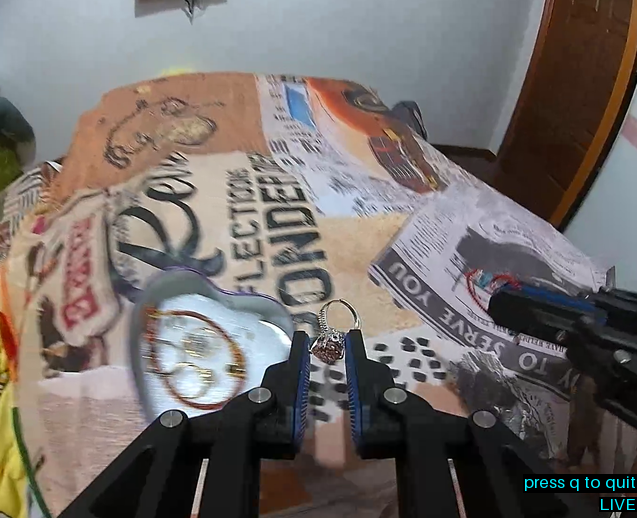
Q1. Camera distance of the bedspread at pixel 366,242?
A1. 24.4 centimeters

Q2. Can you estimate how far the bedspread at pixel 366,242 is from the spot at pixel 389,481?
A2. 18.5 centimeters

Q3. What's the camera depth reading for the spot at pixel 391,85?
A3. 136.5 centimeters

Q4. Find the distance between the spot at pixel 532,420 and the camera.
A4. 14.7 centimeters

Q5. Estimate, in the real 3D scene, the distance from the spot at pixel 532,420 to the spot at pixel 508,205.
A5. 29.8 centimeters

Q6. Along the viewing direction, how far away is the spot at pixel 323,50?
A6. 114.7 centimeters

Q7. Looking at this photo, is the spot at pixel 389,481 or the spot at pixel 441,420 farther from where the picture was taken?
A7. the spot at pixel 389,481

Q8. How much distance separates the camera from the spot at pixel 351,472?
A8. 13.2 centimeters

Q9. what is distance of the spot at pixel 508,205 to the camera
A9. 34.1 centimeters

